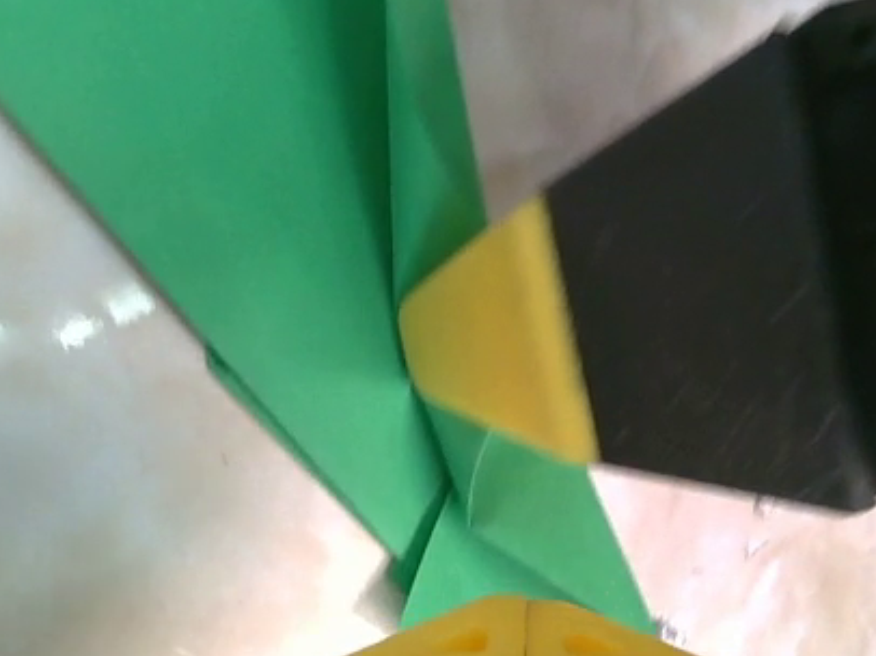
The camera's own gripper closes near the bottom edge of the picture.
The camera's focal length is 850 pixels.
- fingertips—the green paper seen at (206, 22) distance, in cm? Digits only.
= 9.3
